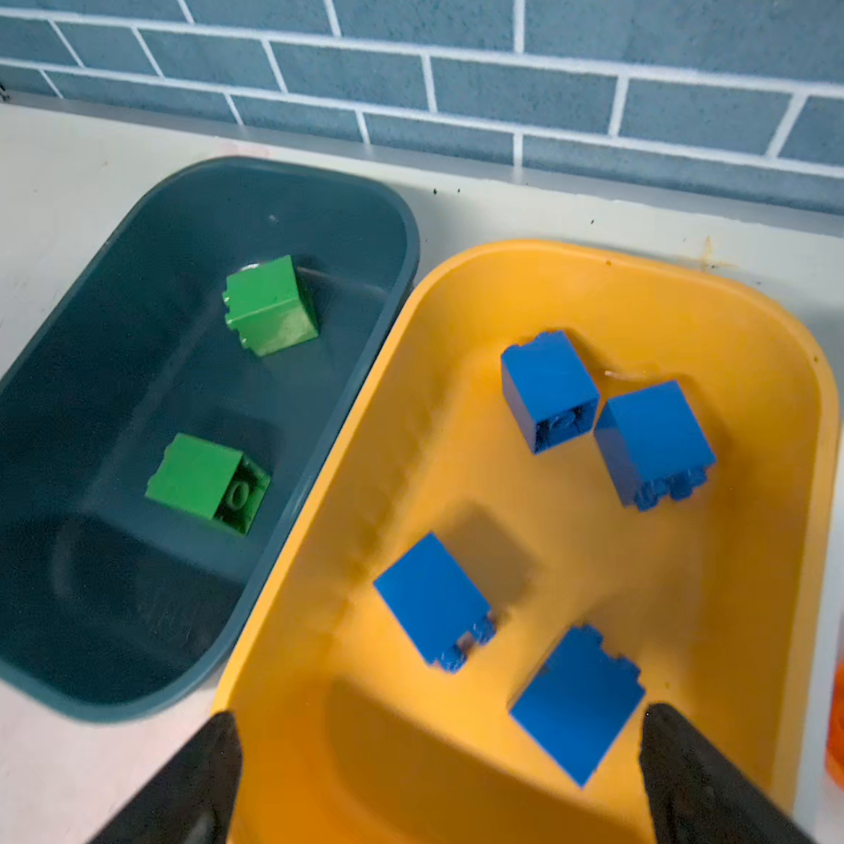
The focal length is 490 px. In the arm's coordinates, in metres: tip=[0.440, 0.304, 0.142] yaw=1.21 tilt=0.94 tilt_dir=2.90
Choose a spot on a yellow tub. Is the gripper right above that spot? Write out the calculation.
Yellow tub: pixel (396, 769)
Where the gripper would land: (476, 720)
Offset right in the image ≈ -0.033 m
Offset up in the image ≈ -0.017 m
Image right, in the arm's axes = (cos(yaw), sin(yaw)) = (cos(1.21), sin(1.21)) = (0.353, 0.936)
Image up, in the arm's axes = (-sin(yaw), cos(yaw)) = (-0.936, 0.353)
Move = offset right * image right + offset up * image up = -0.033 * (0.353, 0.936) + (-0.017) * (-0.936, 0.353) = (0.004, -0.037) m
Goal = tip + move = (0.440, 0.304) + (0.004, -0.037) = (0.444, 0.267) m
Distance to move = sqrt(0.004^2 + (-0.037)^2) = 0.037 m
Lined up (within 0.02 m)? 0.037 >= 0.02, so no
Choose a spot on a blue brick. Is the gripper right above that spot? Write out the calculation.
Blue brick: pixel (584, 694)
Where the gripper would land: (476, 720)
Offset right in the image ≈ 0.041 m
Offset up in the image ≈ 0.008 m
Image right, in the arm's axes = (cos(yaw), sin(yaw)) = (cos(1.21), sin(1.21)) = (0.353, 0.936)
Image up, in the arm's axes = (-sin(yaw), cos(yaw)) = (-0.936, 0.353)
Move = offset right * image right + offset up * image up = 0.041 * (0.353, 0.936) + 0.008 * (-0.936, 0.353) = (0.007, 0.041) m
Goal = tip + move = (0.440, 0.304) + (0.007, 0.041) = (0.447, 0.345) m
Distance to move = sqrt(0.007^2 + 0.041^2) = 0.042 m
Lined up (within 0.02 m)? 0.042 >= 0.02, so no
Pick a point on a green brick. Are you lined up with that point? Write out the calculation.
Green brick: pixel (271, 314)
Where the gripper would land: (476, 720)
Offset right in the image ≈ -0.102 m
Offset up in the image ≈ 0.185 m
Image right, in the arm's axes = (cos(yaw), sin(yaw)) = (cos(1.21), sin(1.21)) = (0.353, 0.936)
Image up, in the arm's axes = (-sin(yaw), cos(yaw)) = (-0.936, 0.353)
Move = offset right * image right + offset up * image up = -0.102 * (0.353, 0.936) + 0.185 * (-0.936, 0.353) = (-0.209, -0.030) m
Goal = tip + move = (0.440, 0.304) + (-0.209, -0.030) = (0.231, 0.274) m
Distance to move = sqrt((-0.209)^2 + (-0.030)^2) = 0.211 m
Lined up (within 0.02 m)? 0.211 >= 0.02, so no
